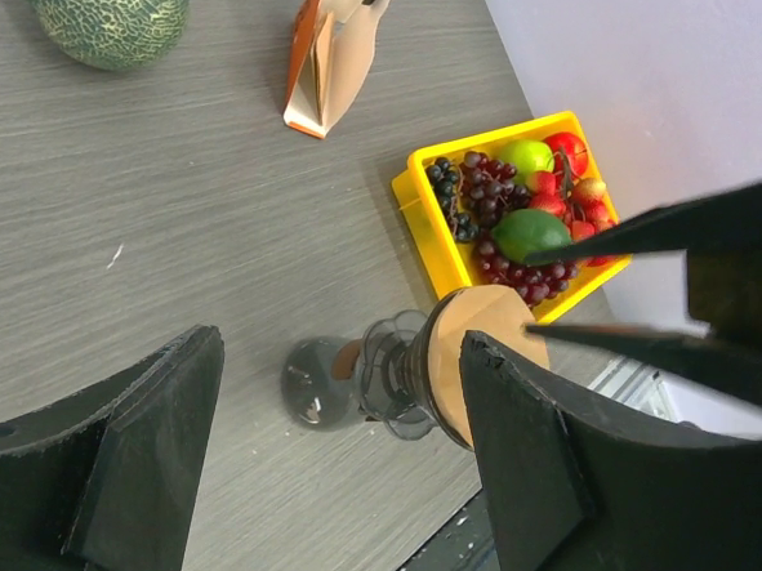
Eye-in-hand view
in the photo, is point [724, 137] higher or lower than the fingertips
In the photo, point [724, 137] appears higher than the fingertips.
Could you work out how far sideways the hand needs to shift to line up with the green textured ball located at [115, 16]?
16.3 cm to the left to line up with the green textured ball located at [115, 16].
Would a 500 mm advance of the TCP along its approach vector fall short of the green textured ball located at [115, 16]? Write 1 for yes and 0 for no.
0
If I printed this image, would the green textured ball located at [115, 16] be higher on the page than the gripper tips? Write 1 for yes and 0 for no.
1.
